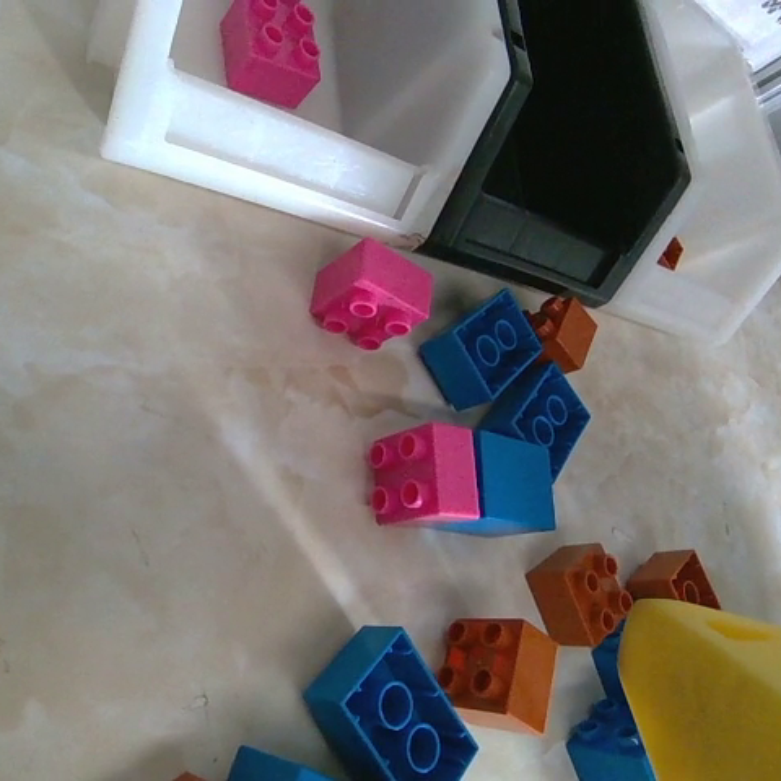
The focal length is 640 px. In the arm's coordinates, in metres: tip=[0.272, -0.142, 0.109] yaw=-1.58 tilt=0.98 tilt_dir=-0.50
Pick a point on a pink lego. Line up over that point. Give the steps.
Pink lego: pixel (370, 296)
Spot straight below the gripper: (89, 634)
Offset right in the picture ≈ 0.073 m
Offset up in the picture ≈ 0.111 m
Picture right, in the arm's axes = (cos(yaw), sin(yaw)) = (cos(-1.58), sin(-1.58)) = (-0.009, -1.000)
Picture up, in the arm's axes = (-sin(yaw), cos(yaw)) = (1.000, -0.009)
Move = offset right × picture right + offset up × picture up = 0.073 × (-0.009, -1.000) + 0.111 × (1.000, -0.009) = (0.110, -0.074) m
New position = tip + move = (0.272, -0.142) + (0.110, -0.074) = (0.382, -0.216) m
Distance to move = √(0.110² + (-0.074)²) = 0.133 m
Lined up to begin with (within 0.02 m)? 0.133 ≥ 0.02, so no
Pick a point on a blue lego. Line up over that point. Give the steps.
Blue lego: pixel (384, 716)
Spot straight below the gripper: (89, 634)
Offset right in the picture ≈ 0.085 m
Offset up in the picture ≈ -0.022 m
Picture right, in the arm's axes = (cos(yaw), sin(yaw)) = (cos(-1.58), sin(-1.58)) = (-0.009, -1.000)
Picture up, in the arm's axes = (-sin(yaw), cos(yaw)) = (1.000, -0.009)
Move = offset right × picture right + offset up × picture up = 0.085 × (-0.009, -1.000) + (-0.022) × (1.000, -0.009) = (-0.023, -0.085) m
New position = tip + move = (0.272, -0.142) + (-0.023, -0.085) = (0.249, -0.227) m
Distance to move = √((-0.023)² + (-0.085)²) = 0.088 m
Lined up to begin with (within 0.02 m)? 0.088 ≥ 0.02, so no
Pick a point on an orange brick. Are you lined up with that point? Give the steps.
Orange brick: pixel (497, 674)
Spot straight below the gripper: (89, 634)
Offset right in the picture ≈ 0.126 m
Offset up in the picture ≈ -0.011 m
Picture right, in the arm's axes = (cos(yaw), sin(yaw)) = (cos(-1.58), sin(-1.58)) = (-0.009, -1.000)
Picture up, in the arm's axes = (-sin(yaw), cos(yaw)) = (1.000, -0.009)
Move = offset right × picture right + offset up × picture up = 0.126 × (-0.009, -1.000) + (-0.011) × (1.000, -0.009) = (-0.012, -0.126) m
New position = tip + move = (0.272, -0.142) + (-0.012, -0.126) = (0.260, -0.268) m
Distance to move = √((-0.012)² + (-0.126)²) = 0.127 m
Lined up (within 0.02 m)? 0.127 ≥ 0.02, so no
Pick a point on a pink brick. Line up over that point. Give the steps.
Pink brick: pixel (269, 44)
Spot straight below the gripper: (89, 634)
Offset right in the picture ≈ 0.030 m
Offset up in the picture ≈ 0.202 m
Picture right, in the arm's axes = (cos(yaw), sin(yaw)) = (cos(-1.58), sin(-1.58)) = (-0.009, -1.000)
Picture up, in the arm's axes = (-sin(yaw), cos(yaw)) = (1.000, -0.009)
Move = offset right × picture right + offset up × picture up = 0.030 × (-0.009, -1.000) + 0.202 × (1.000, -0.009) = (0.202, -0.032) m
New position = tip + move = (0.272, -0.142) + (0.202, -0.032) = (0.474, -0.174) m
Distance to move = √(0.202² + (-0.032)²) = 0.205 m
Lined up to begin with (within 0.02 m)? 0.205 ≥ 0.02, so no
